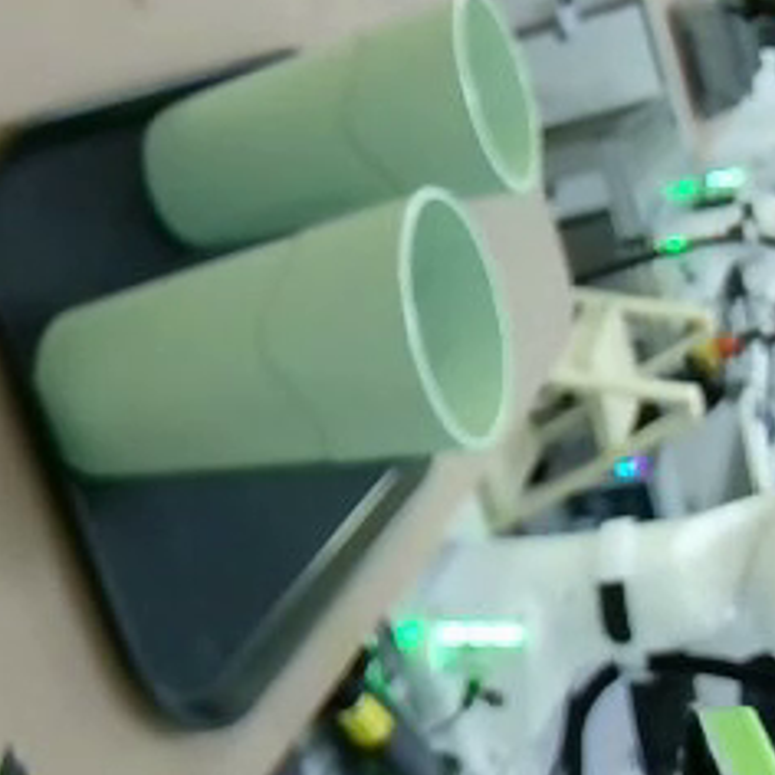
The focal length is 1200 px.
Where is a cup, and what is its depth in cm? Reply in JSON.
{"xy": [343, 343], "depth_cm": 36.7}
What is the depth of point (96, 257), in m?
0.491
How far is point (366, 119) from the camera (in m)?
0.465
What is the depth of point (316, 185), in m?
0.491
